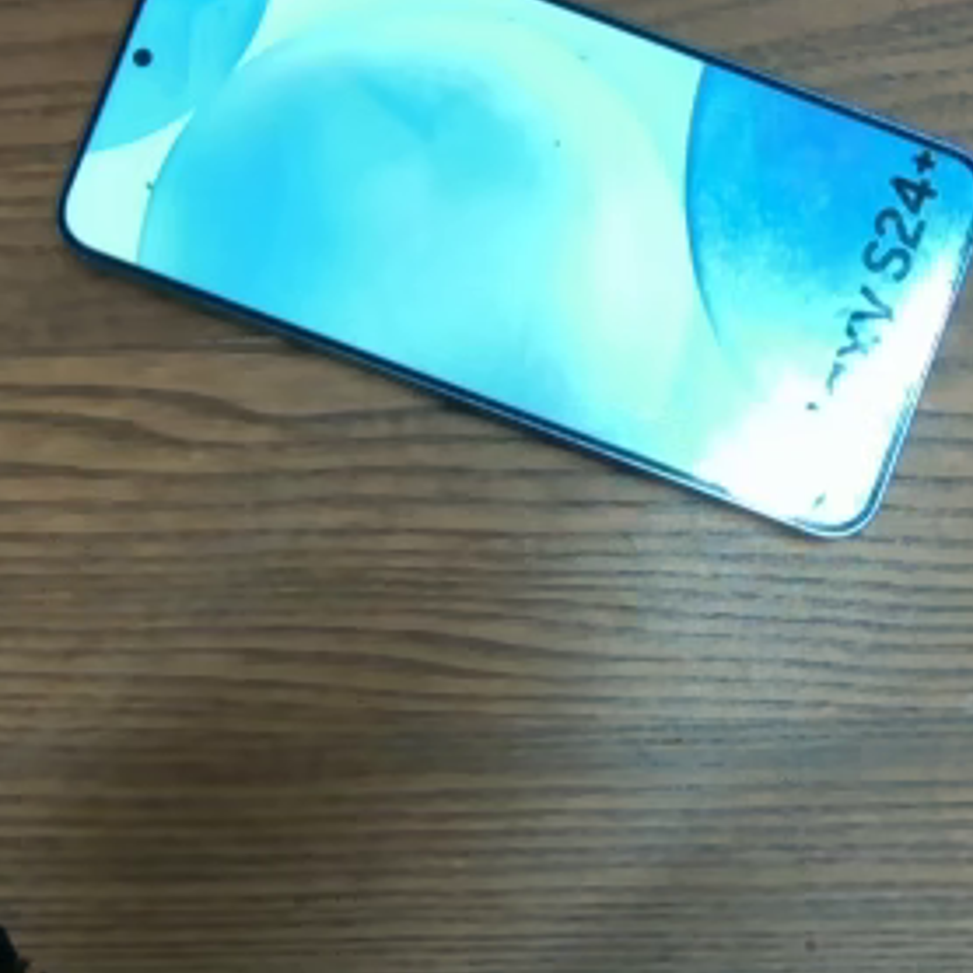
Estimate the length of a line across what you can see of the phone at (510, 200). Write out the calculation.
True size ≈ 15.7 cm
Edge pixels: (119, 53), (931, 358)
Apparent size = sqrt((931 - 119)^2 + (358 - 53)^2) = 867 px
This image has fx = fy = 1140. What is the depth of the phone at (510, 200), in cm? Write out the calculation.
Distance = focal length * true size / apparent size = 1140 * 15.7 / 867 = 20.6 cm
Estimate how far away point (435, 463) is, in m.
0.211
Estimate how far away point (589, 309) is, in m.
0.204
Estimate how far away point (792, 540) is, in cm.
21.2
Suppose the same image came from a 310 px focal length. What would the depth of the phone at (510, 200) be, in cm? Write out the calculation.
Distance = focal length * true size / apparent size = 310 * 15.7 / 867 = 5.6 cm
